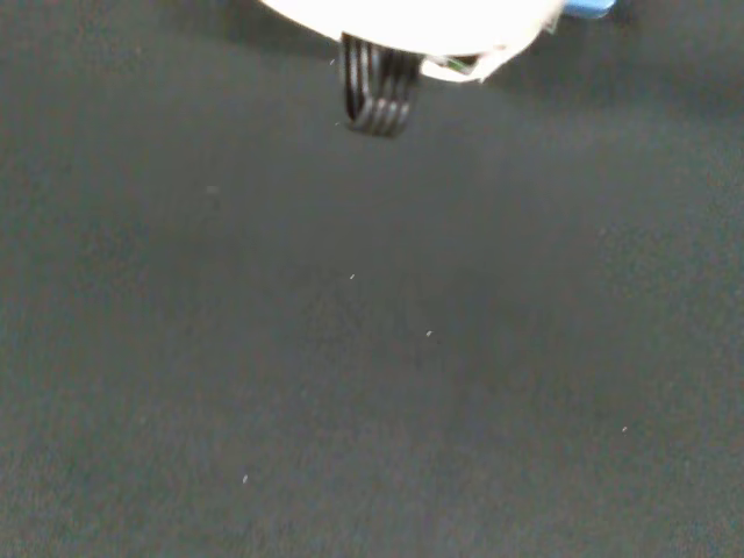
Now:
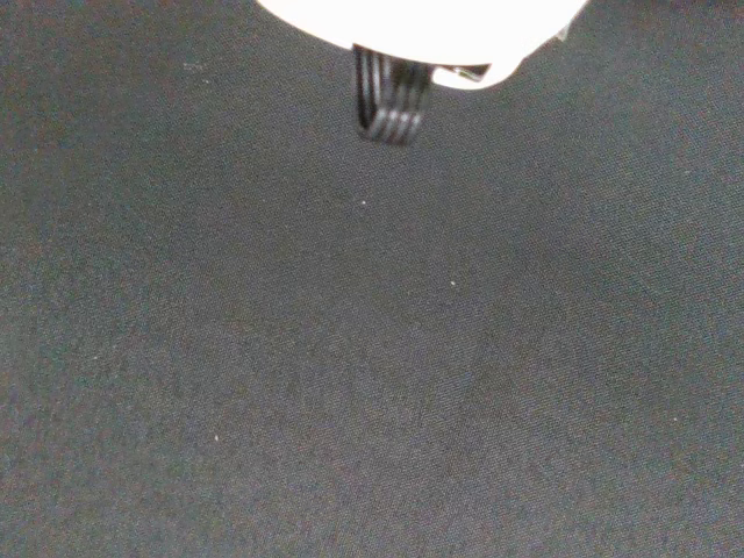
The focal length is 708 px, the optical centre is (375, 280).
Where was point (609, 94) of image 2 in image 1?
[534, 177]
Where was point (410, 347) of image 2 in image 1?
[399, 388]
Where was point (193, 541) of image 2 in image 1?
out of view
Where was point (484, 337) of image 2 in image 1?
[458, 375]
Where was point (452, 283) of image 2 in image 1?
[429, 332]
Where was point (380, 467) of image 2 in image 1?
[383, 493]
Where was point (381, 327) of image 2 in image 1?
[374, 373]
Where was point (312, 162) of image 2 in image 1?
[308, 248]
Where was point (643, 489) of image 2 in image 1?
[607, 493]
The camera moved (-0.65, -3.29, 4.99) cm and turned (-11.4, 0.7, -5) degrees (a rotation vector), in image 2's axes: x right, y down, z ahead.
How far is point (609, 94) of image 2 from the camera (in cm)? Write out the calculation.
Same point in image 1: (534, 177)
Lens distortion: small
Corrected for the turn = (534, 177) rotated by (11.4, -0.7, 5) degrees = (548, 42)
Parallax in x = 548 - 609 = -61 px
Pixels from centre = 548 - 375 = 173 px
Depth = (focal length × move right - pixels from centre × move ahead) / parallax = (708 × (-0.65) - 173 × 4.99) / (-61) = (-460.2 - 863.27) / (-61) = -1323.47 / (-61) = 21.7 cm
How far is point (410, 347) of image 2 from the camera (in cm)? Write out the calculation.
Same point in image 1: (399, 388)
Lens distortion: small
Corrected for the turn = (399, 388) rotated by (11.4, -0.7, 5) degrees = (387, 248)
Parallax in y = 248 - 347 = -99 px
Pixels from centre = 248 - 280 = -32 px
Depth = (focal length × move down - pixels from centre × move ahead) / parallax = (708 × (-3.29) - (-32) × 4.99) / (-99) = (-2329.32 - (-159.68)) / (-99) = -2169.64 / (-99) = 21.9 cm
